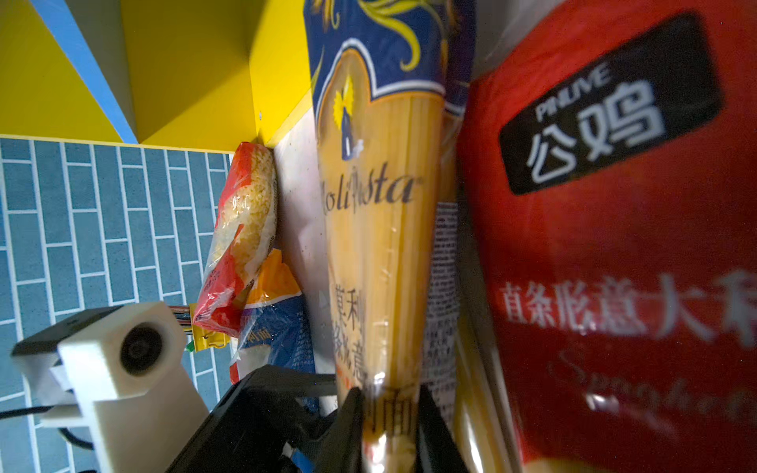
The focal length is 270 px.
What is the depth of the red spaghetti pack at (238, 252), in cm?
30.9
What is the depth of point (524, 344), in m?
0.080
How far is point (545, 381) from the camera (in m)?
0.076
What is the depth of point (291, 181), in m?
0.303
